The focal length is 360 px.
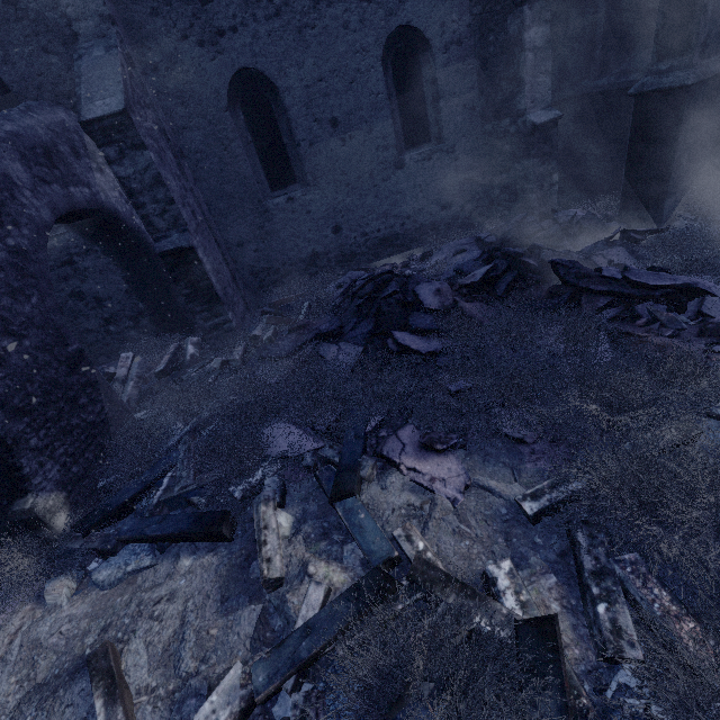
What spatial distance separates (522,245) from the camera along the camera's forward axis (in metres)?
5.91

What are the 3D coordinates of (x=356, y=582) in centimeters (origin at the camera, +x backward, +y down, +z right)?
(-257, 158, -3)

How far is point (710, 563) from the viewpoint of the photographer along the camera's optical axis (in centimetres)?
214

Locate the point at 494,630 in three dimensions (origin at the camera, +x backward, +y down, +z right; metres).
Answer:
(-2.16, 1.62, 0.81)

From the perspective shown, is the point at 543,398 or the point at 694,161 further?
the point at 694,161

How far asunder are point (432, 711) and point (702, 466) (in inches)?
100.0

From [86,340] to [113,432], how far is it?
162 inches

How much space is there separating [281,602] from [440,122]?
27.3 feet

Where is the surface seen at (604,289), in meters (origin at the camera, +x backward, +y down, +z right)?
(-4.55, -0.89, 3.09)

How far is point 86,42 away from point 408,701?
8803 millimetres

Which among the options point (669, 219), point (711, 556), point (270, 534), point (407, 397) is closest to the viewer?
point (711, 556)

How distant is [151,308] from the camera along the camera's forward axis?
7.60 meters

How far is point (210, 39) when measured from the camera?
5.98m

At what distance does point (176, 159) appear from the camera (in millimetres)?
6430

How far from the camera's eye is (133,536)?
11.8 ft

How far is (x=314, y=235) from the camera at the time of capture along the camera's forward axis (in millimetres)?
7859

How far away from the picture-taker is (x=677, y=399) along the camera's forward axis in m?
3.32

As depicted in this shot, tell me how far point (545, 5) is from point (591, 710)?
344 inches

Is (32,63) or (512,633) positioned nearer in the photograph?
(512,633)

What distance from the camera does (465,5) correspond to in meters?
6.30

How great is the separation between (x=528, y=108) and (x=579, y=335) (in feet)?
15.3

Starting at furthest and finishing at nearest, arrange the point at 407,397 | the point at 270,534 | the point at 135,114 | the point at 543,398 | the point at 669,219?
the point at 669,219 > the point at 135,114 > the point at 407,397 > the point at 543,398 > the point at 270,534

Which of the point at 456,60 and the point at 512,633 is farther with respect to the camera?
the point at 456,60
